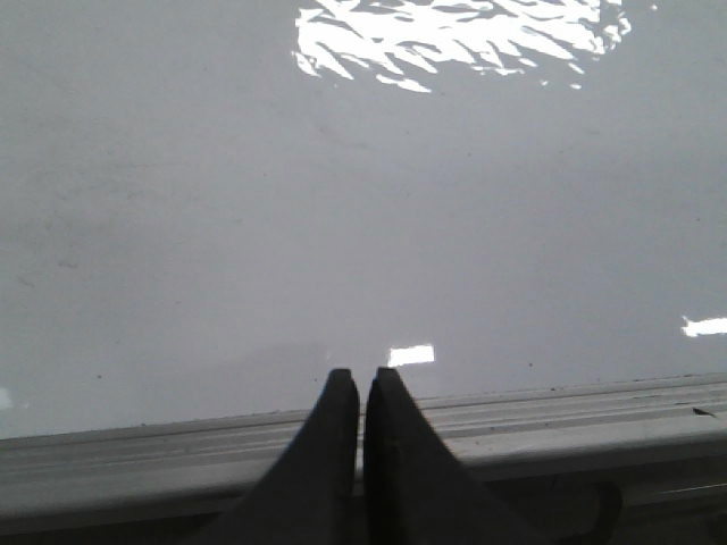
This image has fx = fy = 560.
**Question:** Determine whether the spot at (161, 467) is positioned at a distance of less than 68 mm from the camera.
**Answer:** No.

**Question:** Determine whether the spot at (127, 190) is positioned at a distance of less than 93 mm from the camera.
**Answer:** No.

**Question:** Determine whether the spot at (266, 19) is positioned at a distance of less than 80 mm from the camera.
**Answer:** No.

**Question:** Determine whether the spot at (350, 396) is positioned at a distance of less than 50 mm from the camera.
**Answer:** No.

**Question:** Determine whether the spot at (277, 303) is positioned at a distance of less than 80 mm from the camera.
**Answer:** No.

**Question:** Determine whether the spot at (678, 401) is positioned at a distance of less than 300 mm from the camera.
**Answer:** Yes.

